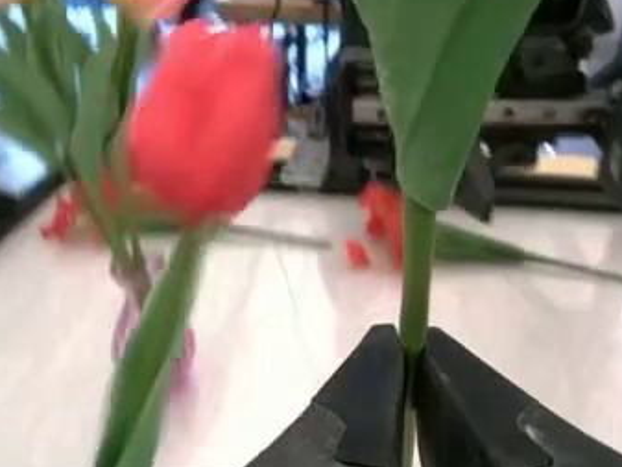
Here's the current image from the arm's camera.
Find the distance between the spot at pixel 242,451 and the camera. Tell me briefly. That's 419 mm.
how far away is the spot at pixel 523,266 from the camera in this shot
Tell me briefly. About 616 mm from the camera.
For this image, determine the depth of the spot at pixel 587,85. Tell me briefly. Somewhere near 291 mm.
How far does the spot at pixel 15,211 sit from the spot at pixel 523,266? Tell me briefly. Around 565 mm, point to point.
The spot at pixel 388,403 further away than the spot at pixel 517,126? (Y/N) N
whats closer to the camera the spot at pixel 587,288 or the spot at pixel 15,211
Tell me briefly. The nearer one is the spot at pixel 587,288.
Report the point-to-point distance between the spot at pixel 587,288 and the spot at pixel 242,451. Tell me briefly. Estimated: 379 mm.
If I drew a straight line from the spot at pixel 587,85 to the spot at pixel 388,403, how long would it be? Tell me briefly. Close to 270 mm.
